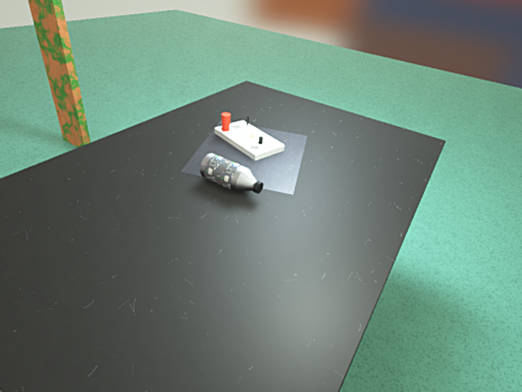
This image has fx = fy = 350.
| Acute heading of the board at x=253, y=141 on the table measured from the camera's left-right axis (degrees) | 49 degrees |
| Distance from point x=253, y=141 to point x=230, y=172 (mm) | 259 mm |
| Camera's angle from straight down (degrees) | 54 degrees |
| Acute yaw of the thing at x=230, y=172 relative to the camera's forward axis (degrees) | 62 degrees |
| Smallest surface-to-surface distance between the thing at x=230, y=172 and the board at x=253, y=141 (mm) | 121 mm |
